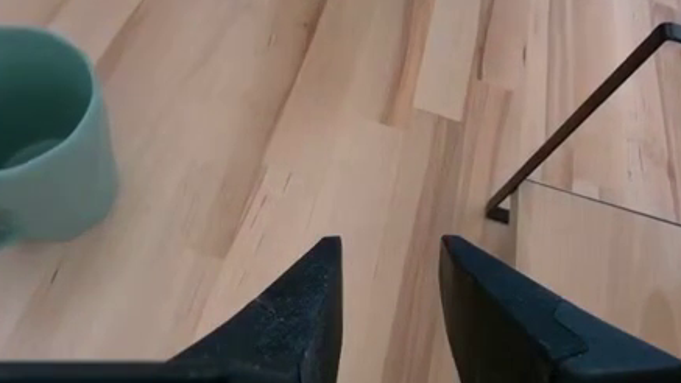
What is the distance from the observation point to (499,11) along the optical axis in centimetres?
47.2

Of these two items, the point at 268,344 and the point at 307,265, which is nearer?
the point at 268,344

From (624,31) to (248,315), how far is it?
0.548 meters

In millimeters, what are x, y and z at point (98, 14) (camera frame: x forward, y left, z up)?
(381, 186, 136)

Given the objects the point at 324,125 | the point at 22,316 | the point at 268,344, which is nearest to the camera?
the point at 268,344

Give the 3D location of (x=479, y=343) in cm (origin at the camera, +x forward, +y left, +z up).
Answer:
(8.3, -2.3, -2.5)

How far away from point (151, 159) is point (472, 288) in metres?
0.292

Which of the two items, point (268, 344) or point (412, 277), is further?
point (412, 277)

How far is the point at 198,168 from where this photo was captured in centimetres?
33.7

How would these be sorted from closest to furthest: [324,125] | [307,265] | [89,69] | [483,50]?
[307,265] < [89,69] < [324,125] < [483,50]

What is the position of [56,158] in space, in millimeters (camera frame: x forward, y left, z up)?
(225, 127, 15)

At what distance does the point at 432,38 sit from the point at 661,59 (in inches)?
9.56

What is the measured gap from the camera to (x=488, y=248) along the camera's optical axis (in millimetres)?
352

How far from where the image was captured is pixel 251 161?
0.348m

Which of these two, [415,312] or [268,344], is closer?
[268,344]

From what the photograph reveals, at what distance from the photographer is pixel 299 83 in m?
0.387

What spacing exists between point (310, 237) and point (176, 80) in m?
0.155

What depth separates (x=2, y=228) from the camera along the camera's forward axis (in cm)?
26.3

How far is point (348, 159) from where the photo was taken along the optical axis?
36.3cm

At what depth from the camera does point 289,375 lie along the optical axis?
0.055 meters

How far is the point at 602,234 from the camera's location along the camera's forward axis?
319 mm

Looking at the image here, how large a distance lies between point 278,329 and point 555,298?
0.042 metres

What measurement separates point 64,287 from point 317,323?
27.0 centimetres
